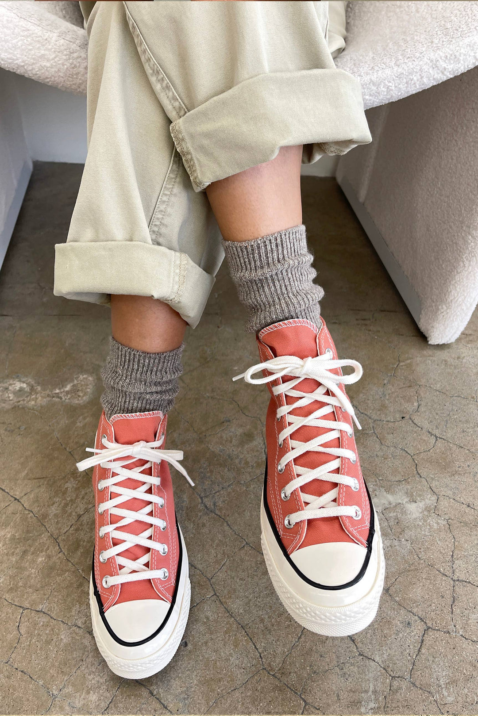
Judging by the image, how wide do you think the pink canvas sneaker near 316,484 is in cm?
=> It measures about 9.2 centimeters.
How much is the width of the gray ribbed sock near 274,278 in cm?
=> Around 10.0 centimeters, I'd say.
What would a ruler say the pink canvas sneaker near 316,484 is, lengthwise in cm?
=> 29.9 centimeters end to end.
